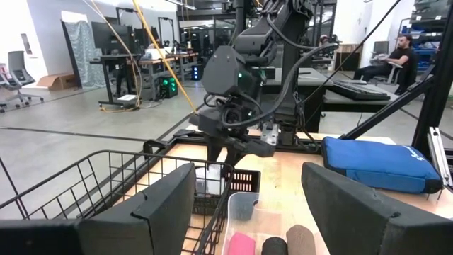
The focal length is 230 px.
Would the gripper still be short of the brown roll at x=299, y=234 after advancing 8 cm in the direction it points? -> yes
Looking at the wrist feed, should the fingers be moved up or down to point at the brown roll at x=299, y=234? -> Camera frame says down.
so is the brown roll at x=299, y=234 left of the tool tip or what -> no
